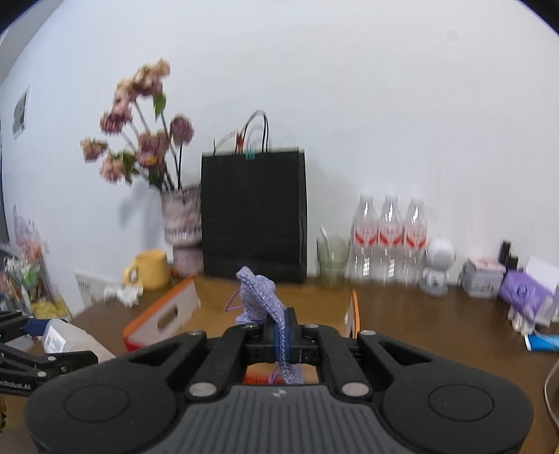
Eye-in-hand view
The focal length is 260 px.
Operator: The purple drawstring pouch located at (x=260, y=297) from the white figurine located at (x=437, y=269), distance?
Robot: 23.5 inches.
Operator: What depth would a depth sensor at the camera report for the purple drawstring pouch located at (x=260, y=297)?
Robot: 4.3 inches.
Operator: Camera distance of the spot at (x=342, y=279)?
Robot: 25.2 inches.
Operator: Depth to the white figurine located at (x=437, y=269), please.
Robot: 21.8 inches.
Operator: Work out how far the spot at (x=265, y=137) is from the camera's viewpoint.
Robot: 24.8 inches.
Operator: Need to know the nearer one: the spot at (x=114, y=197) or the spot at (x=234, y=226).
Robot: The spot at (x=234, y=226).
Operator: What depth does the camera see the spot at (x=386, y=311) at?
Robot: 19.9 inches.
